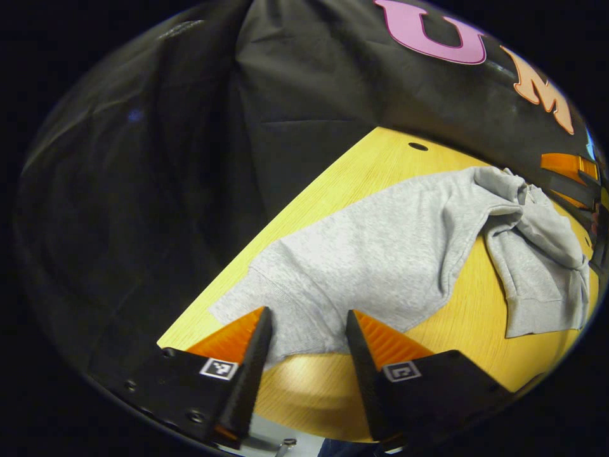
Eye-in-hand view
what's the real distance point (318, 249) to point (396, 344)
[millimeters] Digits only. 135
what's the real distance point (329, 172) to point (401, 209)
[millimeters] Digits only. 158
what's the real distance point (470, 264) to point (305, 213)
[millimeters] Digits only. 227
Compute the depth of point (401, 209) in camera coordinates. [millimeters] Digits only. 253
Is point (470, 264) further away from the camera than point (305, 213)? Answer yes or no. No.
